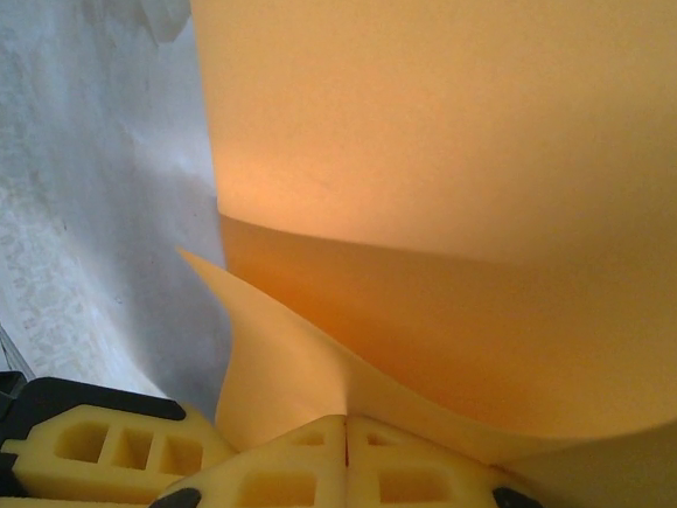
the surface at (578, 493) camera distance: 61mm
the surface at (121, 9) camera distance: 118mm
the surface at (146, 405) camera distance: 122mm
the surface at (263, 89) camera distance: 86mm
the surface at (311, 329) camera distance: 90mm
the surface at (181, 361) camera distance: 152mm
